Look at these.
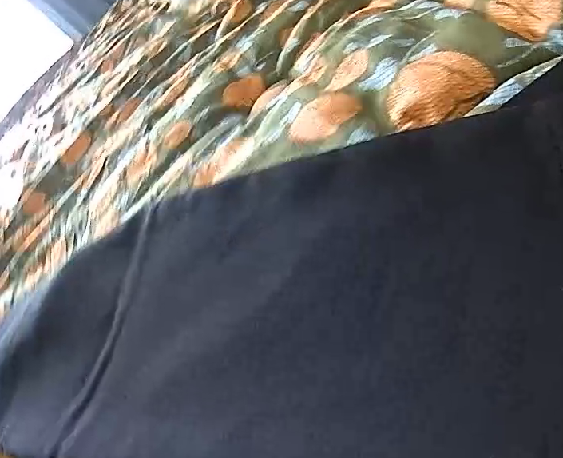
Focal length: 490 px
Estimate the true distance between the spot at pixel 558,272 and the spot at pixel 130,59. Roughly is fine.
31 inches
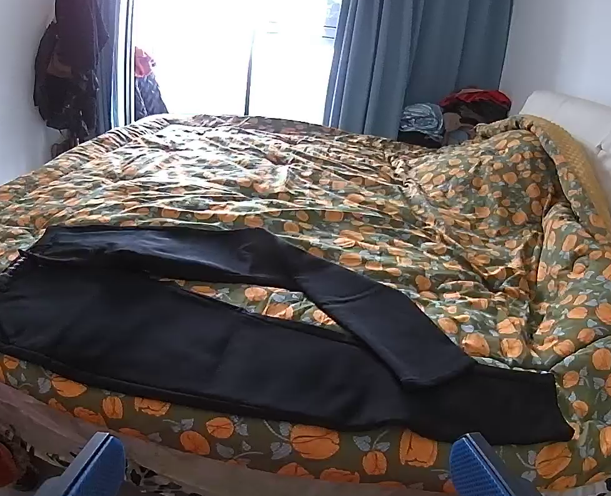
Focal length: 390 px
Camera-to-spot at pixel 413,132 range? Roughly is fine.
101 inches
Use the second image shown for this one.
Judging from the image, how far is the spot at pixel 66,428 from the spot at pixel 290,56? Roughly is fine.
116 inches
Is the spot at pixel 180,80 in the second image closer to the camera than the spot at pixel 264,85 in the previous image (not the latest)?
Nope
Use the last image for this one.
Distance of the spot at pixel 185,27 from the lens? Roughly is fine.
115 inches
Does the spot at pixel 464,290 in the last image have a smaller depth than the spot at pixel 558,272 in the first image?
Nope
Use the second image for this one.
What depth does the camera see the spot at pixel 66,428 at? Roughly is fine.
17 inches
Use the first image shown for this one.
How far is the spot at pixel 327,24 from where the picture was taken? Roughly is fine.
15 inches
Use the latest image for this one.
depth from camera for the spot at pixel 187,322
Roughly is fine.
20 inches
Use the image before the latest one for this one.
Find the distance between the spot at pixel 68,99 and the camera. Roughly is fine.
38 inches
